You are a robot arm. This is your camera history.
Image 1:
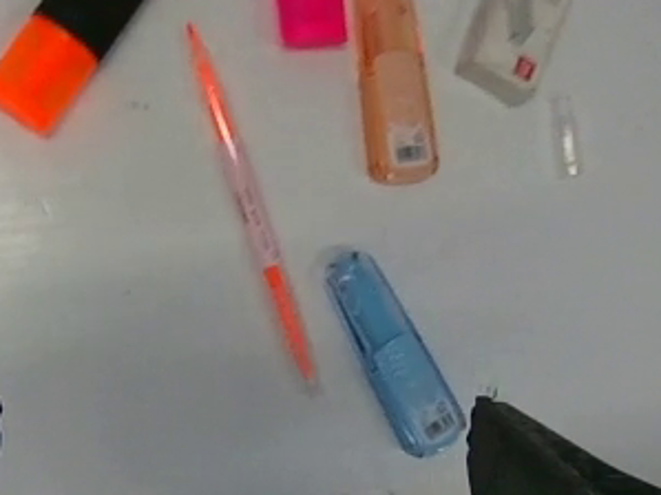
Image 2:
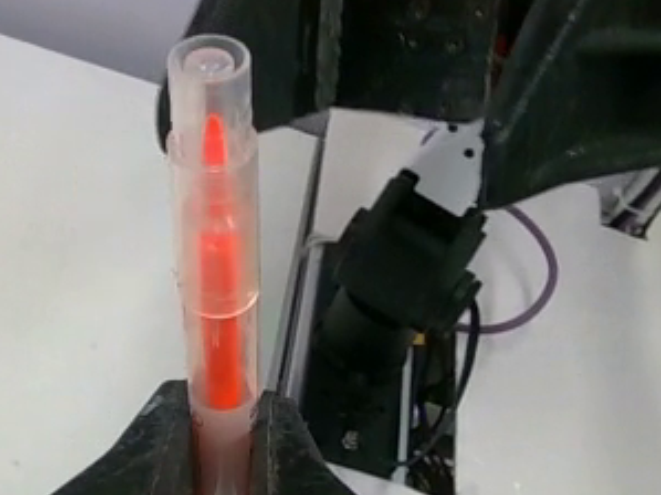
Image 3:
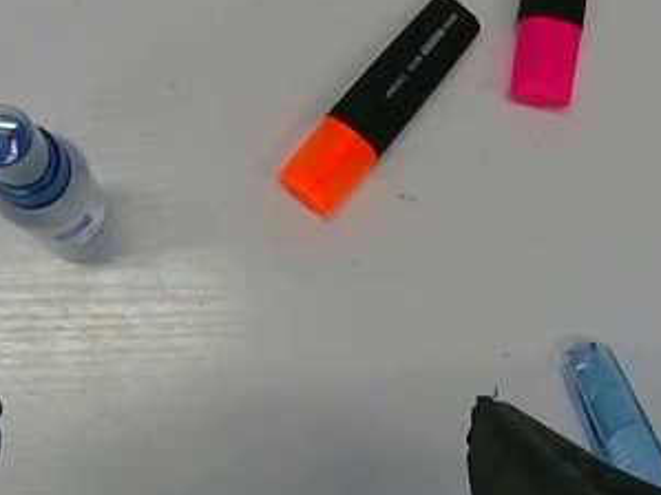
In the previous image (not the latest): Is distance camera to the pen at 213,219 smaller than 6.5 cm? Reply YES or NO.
NO
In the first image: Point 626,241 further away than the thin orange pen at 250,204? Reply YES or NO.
YES
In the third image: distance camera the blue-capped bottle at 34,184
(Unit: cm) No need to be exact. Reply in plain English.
The blue-capped bottle at 34,184 is at a depth of 23 cm.
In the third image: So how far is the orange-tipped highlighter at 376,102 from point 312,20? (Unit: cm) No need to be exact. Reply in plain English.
The orange-tipped highlighter at 376,102 and point 312,20 are 5 cm apart.
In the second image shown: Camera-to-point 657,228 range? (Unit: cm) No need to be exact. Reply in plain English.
The distance from the camera to point 657,228 is 88 cm.
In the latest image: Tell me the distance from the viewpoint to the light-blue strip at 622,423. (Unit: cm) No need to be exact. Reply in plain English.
In camera coordinates, the light-blue strip at 622,423 has a depth of 35 cm.
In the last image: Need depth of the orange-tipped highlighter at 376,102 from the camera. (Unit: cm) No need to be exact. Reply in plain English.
The orange-tipped highlighter at 376,102 is at a depth of 35 cm.
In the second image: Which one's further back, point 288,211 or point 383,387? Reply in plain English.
Given point 288,211 and point 383,387, the farther one from the lens is point 288,211.
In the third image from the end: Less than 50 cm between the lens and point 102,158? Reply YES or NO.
YES
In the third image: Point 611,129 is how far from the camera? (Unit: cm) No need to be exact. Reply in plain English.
Point 611,129 is at a depth of 38 cm.
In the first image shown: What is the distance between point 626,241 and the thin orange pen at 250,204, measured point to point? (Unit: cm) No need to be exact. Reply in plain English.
Point 626,241 and the thin orange pen at 250,204 sit about 17 cm from each other.
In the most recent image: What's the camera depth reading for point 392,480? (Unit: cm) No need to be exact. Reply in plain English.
Point 392,480 appears at a camera distance of 35 cm.
